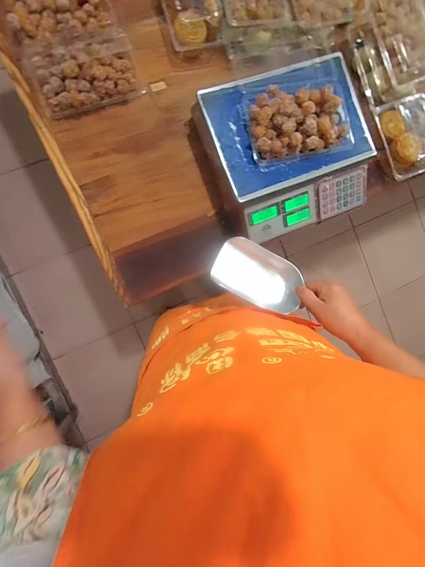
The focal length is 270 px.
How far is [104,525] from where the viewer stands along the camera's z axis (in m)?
0.148

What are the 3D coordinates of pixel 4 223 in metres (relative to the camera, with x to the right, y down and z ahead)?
(-0.870, -0.250, 1.148)

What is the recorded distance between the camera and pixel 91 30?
0.545 metres

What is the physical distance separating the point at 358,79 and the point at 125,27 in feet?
1.793

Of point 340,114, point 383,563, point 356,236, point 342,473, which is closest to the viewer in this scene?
point 383,563

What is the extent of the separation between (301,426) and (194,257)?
531 millimetres

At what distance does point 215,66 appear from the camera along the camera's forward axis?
0.635 metres

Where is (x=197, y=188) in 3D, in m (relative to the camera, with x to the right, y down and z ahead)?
(-0.037, -0.229, 0.660)

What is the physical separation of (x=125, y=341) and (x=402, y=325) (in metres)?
1.481

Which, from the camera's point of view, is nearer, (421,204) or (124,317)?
(124,317)

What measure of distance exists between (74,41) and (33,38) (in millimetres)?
72

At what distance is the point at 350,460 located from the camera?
134mm

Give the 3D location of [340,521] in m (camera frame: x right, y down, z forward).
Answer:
(0.053, 0.099, 0.114)

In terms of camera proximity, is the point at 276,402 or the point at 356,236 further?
the point at 356,236

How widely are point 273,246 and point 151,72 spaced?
90.6 centimetres

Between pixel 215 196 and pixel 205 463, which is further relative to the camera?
pixel 215 196

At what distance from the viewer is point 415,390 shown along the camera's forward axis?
0.182 m

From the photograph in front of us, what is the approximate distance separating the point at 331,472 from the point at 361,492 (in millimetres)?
13

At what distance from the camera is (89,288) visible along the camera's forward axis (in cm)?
118.2

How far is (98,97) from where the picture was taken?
1.852 ft

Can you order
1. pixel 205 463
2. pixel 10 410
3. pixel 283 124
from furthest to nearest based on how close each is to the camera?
pixel 283 124 → pixel 10 410 → pixel 205 463

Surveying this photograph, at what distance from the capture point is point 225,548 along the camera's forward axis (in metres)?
0.117

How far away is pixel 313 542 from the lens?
4.30 inches
